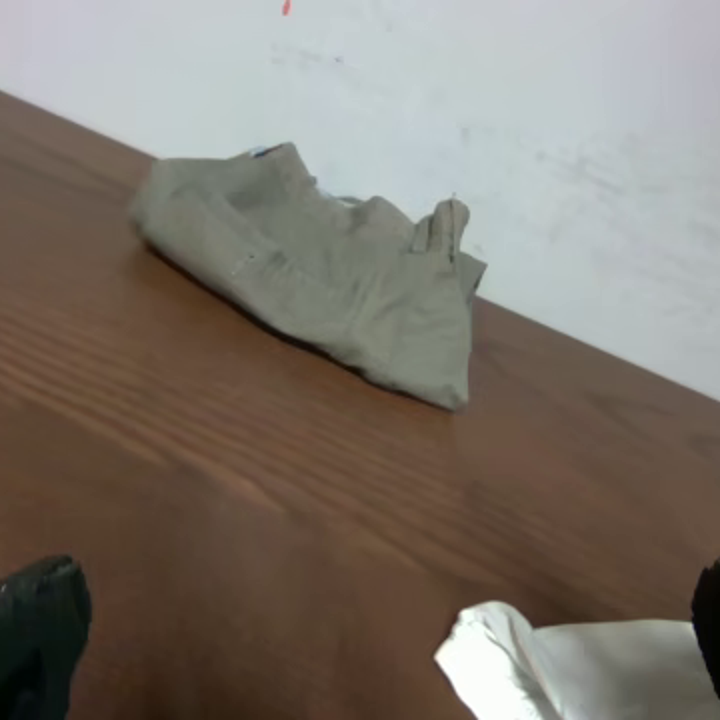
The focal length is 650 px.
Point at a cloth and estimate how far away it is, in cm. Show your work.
Position in the image: (359, 279)
Endpoints: (136, 195), (468, 310)
Span in pixels = √((468 - 136)² + (310 - 195)²) = 351 px
Actual span ≈ 25.1 cm
Depth = focal length · actual span / span in pixels = 650 · 25.1 / 351 = 46.5 cm
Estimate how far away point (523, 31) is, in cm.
51.9
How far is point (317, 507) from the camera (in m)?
0.337
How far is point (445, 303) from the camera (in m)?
0.475
